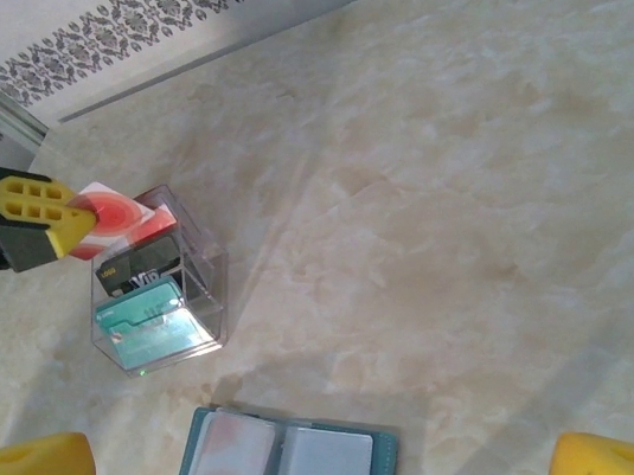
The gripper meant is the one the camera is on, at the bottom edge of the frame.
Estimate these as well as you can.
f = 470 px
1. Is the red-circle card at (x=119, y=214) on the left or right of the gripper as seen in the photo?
left
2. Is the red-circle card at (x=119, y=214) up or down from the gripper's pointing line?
down
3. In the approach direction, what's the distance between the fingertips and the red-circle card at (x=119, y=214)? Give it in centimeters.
27.4 cm
